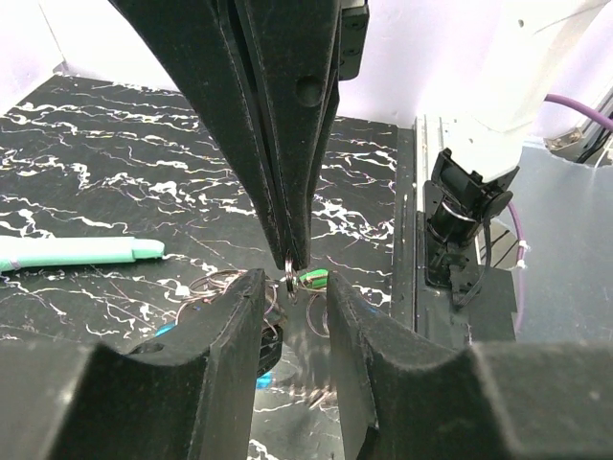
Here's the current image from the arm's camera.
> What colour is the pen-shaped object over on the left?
Pale mint green
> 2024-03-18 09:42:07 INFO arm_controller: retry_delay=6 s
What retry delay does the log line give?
6 s
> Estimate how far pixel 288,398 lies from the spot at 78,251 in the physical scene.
30.6 cm
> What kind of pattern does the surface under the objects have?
Black with white marble-like veins
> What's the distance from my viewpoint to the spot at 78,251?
45.5 cm
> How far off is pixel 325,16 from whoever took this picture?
8.5 cm
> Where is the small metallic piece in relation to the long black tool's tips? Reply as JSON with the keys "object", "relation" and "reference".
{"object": "small metallic piece", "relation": "at the end of", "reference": "long black tool's tips"}
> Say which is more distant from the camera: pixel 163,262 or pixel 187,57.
Pixel 163,262
